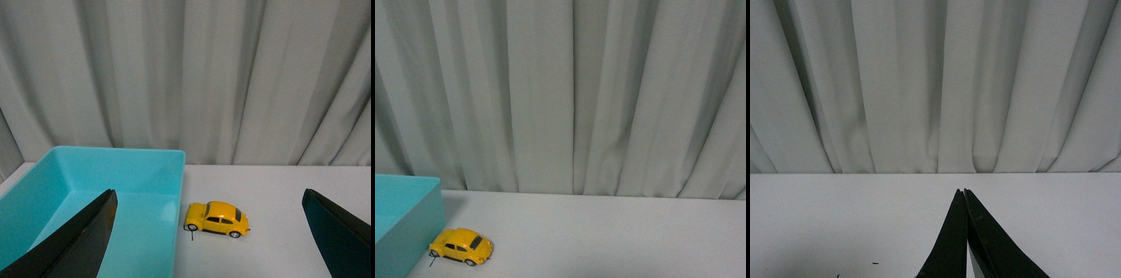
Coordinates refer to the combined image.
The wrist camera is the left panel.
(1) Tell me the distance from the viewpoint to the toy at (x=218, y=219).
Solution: 36.9 centimeters.
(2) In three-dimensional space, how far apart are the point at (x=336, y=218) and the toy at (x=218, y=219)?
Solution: 30.4 centimeters.
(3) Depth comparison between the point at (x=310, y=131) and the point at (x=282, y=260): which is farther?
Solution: The point at (x=310, y=131).
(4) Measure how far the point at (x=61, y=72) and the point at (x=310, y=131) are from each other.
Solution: 51.5 centimeters.
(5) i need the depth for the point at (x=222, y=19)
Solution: 37.1 centimeters.
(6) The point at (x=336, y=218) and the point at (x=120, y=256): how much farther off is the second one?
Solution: 26.7 centimeters.
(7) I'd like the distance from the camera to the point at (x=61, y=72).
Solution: 41.3 centimeters.
